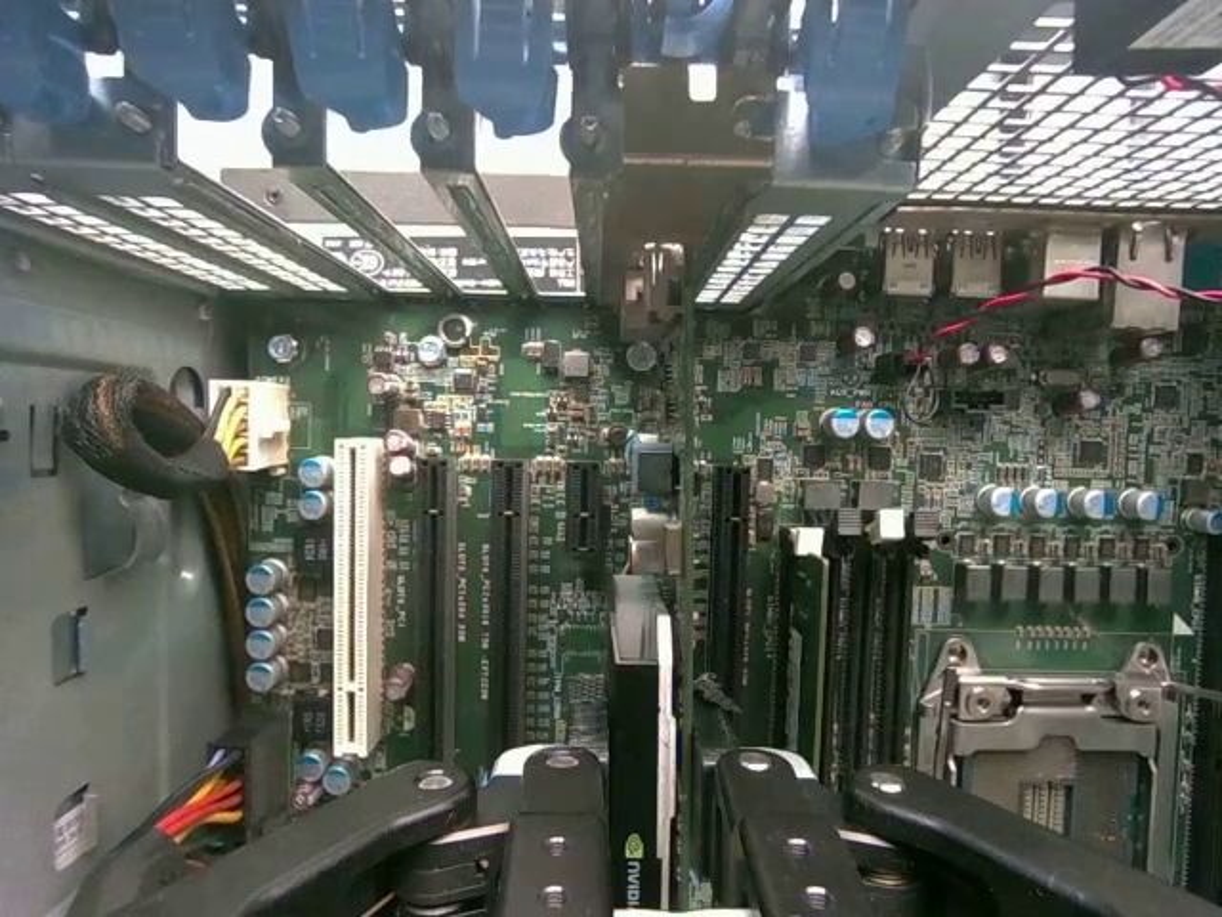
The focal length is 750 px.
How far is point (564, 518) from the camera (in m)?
0.21
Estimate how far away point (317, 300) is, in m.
0.21
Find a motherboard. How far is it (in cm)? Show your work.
Pixel: (930, 564)
Edge pixels: (254, 575), (1205, 575)
Span in pixels = 1205 − 254 = 951 px
Actual span ≈ 27.0 cm
Depth = focal length × actual span / span in pixels = 750 × 27.0 / 951 = 21.3 cm
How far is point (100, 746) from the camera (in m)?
0.16
